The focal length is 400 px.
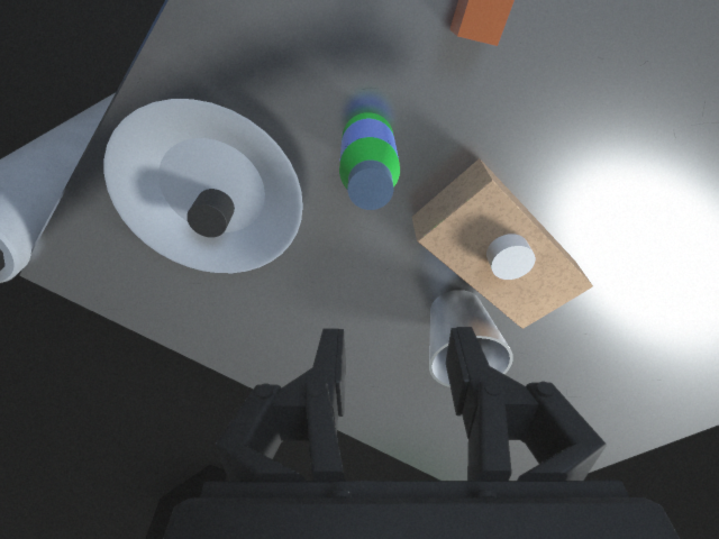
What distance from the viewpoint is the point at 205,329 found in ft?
1.553

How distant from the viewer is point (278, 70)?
0.987 feet

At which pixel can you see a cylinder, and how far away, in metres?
[210,212], 0.339 metres

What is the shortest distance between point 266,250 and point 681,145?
37.1cm

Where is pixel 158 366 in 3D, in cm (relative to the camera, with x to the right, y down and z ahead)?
(-85.5, 41.4, 171.6)

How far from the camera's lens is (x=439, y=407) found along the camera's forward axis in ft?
1.885

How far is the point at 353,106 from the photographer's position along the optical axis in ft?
1.041

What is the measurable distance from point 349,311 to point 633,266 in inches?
11.89

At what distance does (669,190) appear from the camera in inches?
14.34

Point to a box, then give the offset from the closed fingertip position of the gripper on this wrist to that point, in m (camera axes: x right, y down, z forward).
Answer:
[484,220], offset (0.091, -0.068, 0.188)

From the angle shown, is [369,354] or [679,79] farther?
[369,354]

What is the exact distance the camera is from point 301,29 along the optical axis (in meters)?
0.285

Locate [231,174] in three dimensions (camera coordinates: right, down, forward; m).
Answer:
(-0.110, -0.082, 0.348)

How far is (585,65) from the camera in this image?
0.300 m

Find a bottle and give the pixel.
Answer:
(369,161)

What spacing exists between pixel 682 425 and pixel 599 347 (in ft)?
0.856

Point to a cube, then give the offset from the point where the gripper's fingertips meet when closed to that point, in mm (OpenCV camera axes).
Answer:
(481, 19), offset (65, -188, 111)

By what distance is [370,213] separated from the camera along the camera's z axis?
0.378 metres

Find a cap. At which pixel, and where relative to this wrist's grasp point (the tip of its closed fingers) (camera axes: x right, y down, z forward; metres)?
(510, 256), offset (0.112, -0.039, 0.188)

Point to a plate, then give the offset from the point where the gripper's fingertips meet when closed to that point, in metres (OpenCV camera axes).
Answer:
(192, 163), offset (-0.155, -0.118, 0.195)

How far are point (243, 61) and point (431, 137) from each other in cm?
15.7

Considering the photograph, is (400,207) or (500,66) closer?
(500,66)

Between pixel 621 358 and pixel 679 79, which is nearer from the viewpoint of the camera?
pixel 679 79
